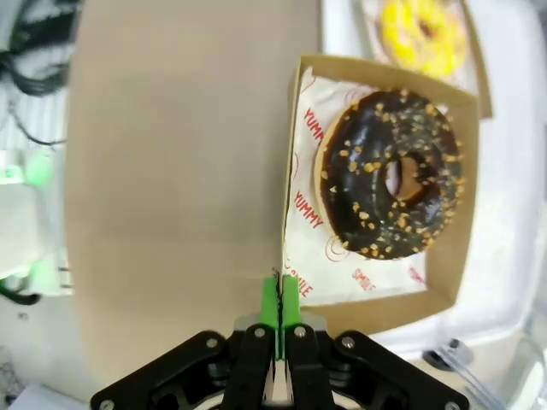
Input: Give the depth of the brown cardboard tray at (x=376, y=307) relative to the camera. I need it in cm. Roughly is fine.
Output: 19
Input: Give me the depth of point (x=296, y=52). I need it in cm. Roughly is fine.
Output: 26
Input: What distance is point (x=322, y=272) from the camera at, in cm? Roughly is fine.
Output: 18
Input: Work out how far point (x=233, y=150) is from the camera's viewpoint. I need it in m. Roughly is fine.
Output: 0.27
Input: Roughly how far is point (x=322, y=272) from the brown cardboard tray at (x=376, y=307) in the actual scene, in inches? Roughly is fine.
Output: 2
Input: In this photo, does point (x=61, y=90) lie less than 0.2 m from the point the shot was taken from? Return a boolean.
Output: False
